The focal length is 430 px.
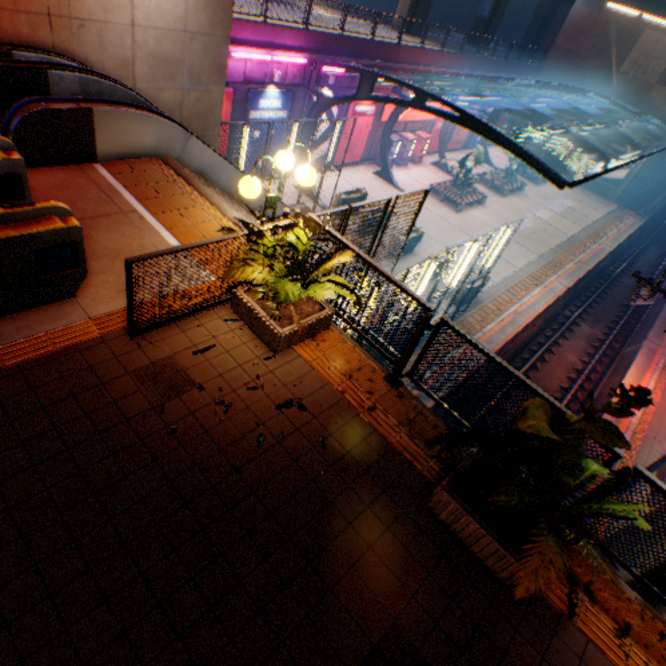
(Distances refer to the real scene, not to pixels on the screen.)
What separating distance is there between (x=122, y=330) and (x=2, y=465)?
6.43ft

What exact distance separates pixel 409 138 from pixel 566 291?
14.6 metres

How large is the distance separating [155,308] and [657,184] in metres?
62.6

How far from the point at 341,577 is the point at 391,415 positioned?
6.82ft

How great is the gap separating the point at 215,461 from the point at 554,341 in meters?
21.4

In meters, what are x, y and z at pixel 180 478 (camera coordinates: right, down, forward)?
(-1.52, 1.45, 4.30)

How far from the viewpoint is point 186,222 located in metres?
7.47

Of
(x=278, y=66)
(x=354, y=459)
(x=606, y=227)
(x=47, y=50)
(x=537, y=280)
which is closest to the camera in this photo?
(x=354, y=459)

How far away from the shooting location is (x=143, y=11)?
10718mm

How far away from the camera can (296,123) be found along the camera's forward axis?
17.0 m

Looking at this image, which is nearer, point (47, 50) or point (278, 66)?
point (47, 50)

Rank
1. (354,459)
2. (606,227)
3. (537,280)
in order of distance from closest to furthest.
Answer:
(354,459)
(537,280)
(606,227)

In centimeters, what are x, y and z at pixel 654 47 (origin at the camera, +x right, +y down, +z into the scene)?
(2547, -2266, 3338)

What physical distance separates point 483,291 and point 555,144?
27.6m

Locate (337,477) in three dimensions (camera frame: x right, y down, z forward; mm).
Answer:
(42, 1592, 4786)

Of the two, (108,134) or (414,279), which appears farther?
(414,279)

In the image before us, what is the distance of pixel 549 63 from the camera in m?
38.4

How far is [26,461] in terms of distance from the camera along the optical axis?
401 centimetres

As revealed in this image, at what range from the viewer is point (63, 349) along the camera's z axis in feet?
16.3

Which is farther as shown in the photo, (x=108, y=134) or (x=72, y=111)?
(x=108, y=134)

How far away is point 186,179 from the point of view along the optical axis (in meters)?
8.56

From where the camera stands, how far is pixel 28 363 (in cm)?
472

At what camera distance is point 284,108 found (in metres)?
21.1
